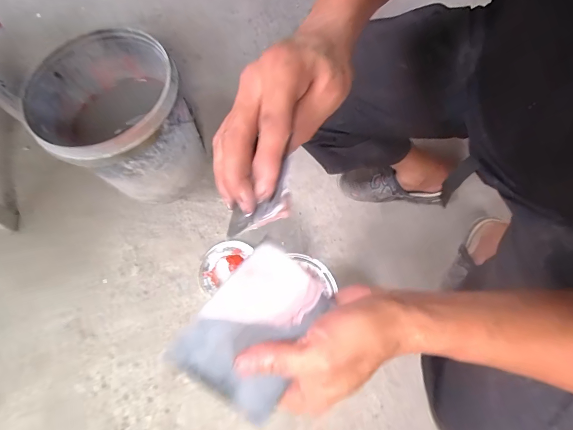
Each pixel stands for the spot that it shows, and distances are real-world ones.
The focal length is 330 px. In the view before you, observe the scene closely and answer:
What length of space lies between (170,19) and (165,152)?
24.81 inches

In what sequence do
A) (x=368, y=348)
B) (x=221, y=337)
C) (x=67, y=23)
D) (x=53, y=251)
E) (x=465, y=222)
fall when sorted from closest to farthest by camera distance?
1. (x=368, y=348)
2. (x=221, y=337)
3. (x=465, y=222)
4. (x=53, y=251)
5. (x=67, y=23)

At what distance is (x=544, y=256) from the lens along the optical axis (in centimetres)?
41.5

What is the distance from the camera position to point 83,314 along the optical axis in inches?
30.28

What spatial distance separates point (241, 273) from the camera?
274 mm

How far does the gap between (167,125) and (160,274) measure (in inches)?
14.69

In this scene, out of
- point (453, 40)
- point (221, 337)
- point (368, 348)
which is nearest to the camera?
point (368, 348)

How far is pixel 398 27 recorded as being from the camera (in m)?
0.509

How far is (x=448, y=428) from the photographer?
0.427 meters

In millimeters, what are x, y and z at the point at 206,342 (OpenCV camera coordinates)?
(-61, 98, 251)

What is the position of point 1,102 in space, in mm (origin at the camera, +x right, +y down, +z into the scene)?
(-752, -298, 867)

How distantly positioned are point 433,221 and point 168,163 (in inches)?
24.84

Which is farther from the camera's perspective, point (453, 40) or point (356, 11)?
point (453, 40)

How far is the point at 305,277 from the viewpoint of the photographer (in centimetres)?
27.7

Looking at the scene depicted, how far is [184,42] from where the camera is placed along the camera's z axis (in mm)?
1034

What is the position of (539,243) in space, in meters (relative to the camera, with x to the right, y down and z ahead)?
(0.326, 0.036, 0.423)

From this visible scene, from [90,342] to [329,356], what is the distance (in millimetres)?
744

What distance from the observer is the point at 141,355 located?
742 millimetres

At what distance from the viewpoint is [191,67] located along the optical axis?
1.010 meters

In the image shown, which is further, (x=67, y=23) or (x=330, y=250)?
(x=67, y=23)

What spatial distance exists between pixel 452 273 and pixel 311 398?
1.993 ft

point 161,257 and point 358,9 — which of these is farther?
point 161,257

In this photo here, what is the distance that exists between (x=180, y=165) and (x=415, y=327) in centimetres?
67.3
